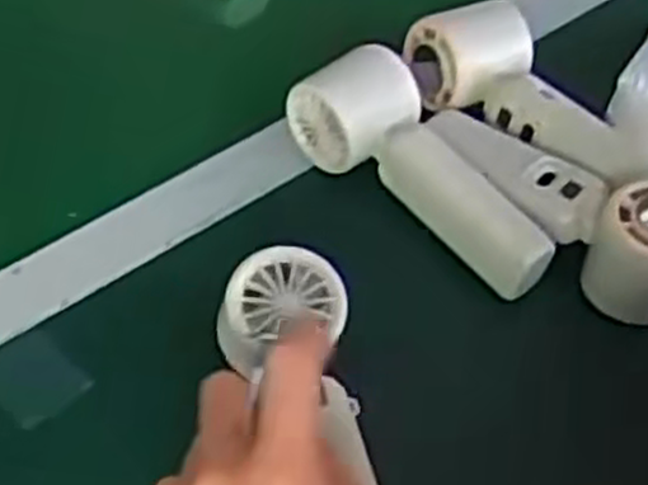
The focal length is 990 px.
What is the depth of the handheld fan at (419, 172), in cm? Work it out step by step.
Edges: (324, 67), (516, 300)
Actual size ≈ 16.4 cm
Size in pixels = √((516 − 324)² + (300 − 67)²) = 302 px
Depth = focal length × actual size ÷ size in pixels = 990 × 16.4 ÷ 302 = 53.8 cm
